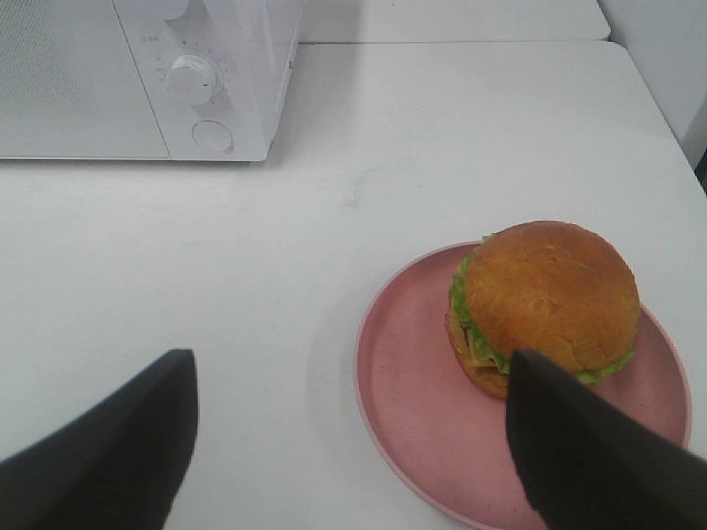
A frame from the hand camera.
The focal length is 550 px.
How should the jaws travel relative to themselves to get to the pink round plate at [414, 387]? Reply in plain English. Roughly 46 mm to the right, 151 mm down and 211 mm forward.
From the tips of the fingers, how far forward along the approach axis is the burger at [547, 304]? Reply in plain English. I'd say 169 mm.
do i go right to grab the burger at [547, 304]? Yes.
